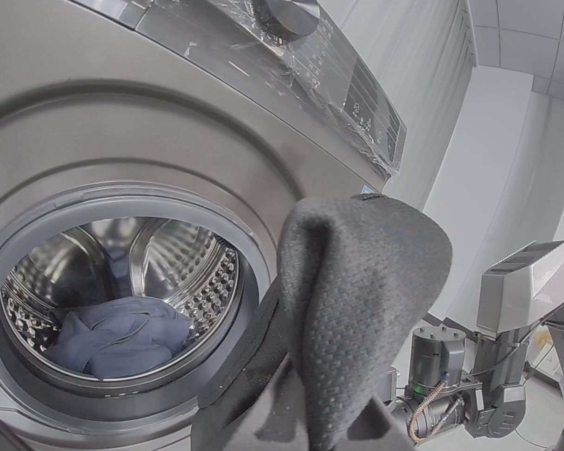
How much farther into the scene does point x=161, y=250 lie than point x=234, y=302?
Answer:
0.146 m
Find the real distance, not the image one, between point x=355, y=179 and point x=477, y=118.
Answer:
2.686 m
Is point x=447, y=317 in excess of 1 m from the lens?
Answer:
Yes
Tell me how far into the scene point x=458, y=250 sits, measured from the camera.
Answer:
1.916 m
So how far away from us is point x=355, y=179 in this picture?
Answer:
0.303 m
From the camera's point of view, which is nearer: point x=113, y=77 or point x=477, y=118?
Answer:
Point x=113, y=77
